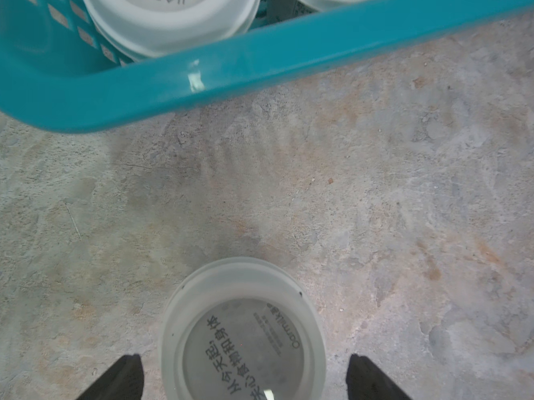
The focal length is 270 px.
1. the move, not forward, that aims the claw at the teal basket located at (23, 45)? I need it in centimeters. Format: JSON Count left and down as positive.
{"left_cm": 6.9, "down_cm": -9.3}
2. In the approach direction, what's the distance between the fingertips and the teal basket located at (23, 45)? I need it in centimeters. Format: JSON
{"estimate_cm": 3.3}
